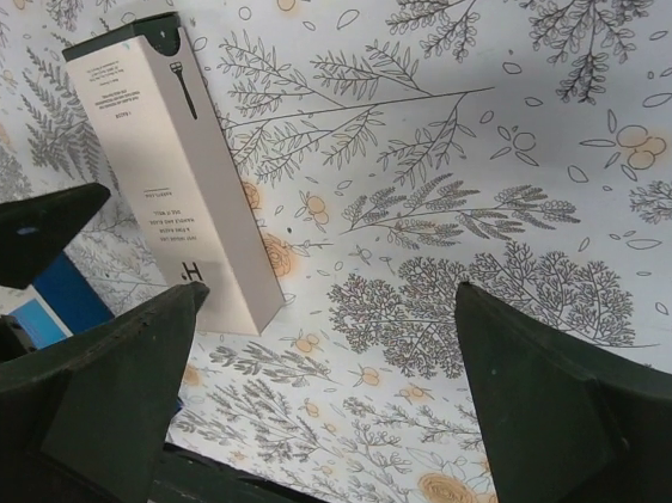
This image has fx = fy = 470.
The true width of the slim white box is 6.0 cm.
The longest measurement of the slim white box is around 16.8 cm.
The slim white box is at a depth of 21.2 cm.
